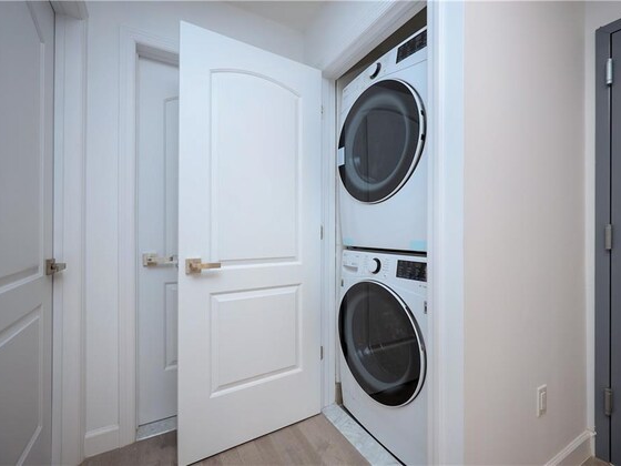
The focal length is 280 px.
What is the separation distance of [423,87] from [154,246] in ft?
4.84

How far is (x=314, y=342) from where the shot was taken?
158 cm

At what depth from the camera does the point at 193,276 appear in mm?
1244

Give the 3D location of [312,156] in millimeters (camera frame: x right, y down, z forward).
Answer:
(8, -415, 1549)

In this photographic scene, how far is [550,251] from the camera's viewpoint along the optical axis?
1.17m

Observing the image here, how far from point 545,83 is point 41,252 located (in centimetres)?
206

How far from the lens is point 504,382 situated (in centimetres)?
102

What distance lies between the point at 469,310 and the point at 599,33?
4.63ft

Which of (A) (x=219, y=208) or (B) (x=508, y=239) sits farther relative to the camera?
(A) (x=219, y=208)

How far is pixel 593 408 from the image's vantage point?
1.31m

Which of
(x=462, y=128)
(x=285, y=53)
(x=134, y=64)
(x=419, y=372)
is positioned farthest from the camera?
(x=285, y=53)

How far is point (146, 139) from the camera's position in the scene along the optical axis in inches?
57.9

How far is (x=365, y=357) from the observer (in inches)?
55.7

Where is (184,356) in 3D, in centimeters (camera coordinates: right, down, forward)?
(-55, 54, 122)

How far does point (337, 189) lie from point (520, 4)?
1039 mm

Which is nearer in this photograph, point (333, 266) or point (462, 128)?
point (462, 128)

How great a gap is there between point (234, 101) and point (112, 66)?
1.90 ft

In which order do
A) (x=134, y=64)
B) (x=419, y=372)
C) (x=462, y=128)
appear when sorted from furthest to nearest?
(x=134, y=64), (x=419, y=372), (x=462, y=128)

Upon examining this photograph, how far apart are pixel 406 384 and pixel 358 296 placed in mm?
434

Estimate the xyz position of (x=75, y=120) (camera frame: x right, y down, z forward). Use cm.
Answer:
(-99, -47, 118)

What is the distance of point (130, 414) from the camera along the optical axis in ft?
4.37

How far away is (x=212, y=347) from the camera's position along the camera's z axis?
1.29 metres
